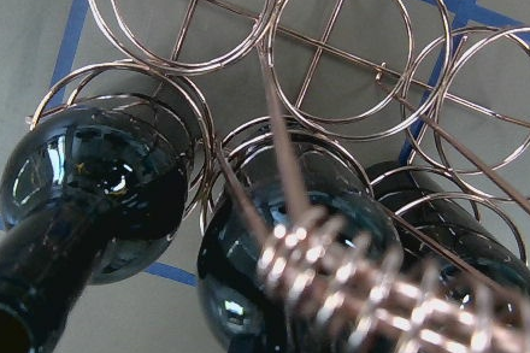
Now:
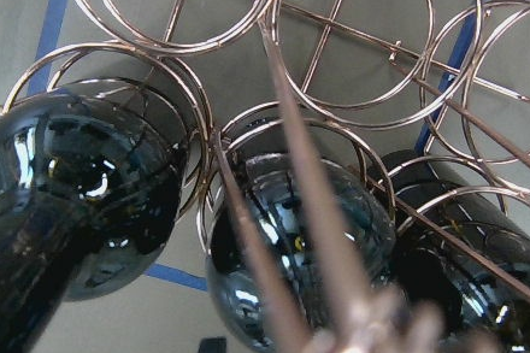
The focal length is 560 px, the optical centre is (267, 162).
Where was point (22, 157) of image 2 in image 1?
[54, 160]
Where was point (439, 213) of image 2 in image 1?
[413, 217]
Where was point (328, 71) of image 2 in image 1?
[319, 89]
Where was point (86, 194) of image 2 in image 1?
[110, 189]
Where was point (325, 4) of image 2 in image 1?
[318, 28]
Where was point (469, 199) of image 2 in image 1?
[444, 205]
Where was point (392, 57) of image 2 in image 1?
[377, 77]
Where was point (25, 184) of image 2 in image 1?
[58, 181]
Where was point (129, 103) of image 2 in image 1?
[142, 115]
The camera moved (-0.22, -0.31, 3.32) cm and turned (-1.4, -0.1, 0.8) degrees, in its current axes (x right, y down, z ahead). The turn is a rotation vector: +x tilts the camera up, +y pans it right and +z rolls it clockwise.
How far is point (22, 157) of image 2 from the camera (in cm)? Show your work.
Match in image 1: (54, 160)
Lens distortion: small
Without the rotation = (54, 160) rotated by (1.4, 0.1, -0.8) degrees = (55, 149)
Shift in x = 55 - 22 = 33 px
Pixels from centre = 55 - 267 = -212 px
Depth = (focal length * move right - pixels from centre * move ahead) / shift = (560 * (-0.22) - (-212) * 3.32) / 33 = (-123.2 - (-703.84)) / 33 = 580.64 / 33 = 17.6 cm
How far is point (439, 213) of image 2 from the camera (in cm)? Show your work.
Match in image 1: (413, 217)
Lens distortion: small
Without the rotation = (413, 217) rotated by (1.4, 0.1, -0.8) degrees = (414, 201)
Shift in x = 414 - 439 = -25 px
Pixels from centre = 414 - 267 = 147 px
Depth = (focal length * move right - pixels from centre * move ahead) / shift = (560 * (-0.22) - 147 * 3.32) / (-25) = (-123.2 - 488.04) / (-25) = -611.24 / (-25) = 24.4 cm
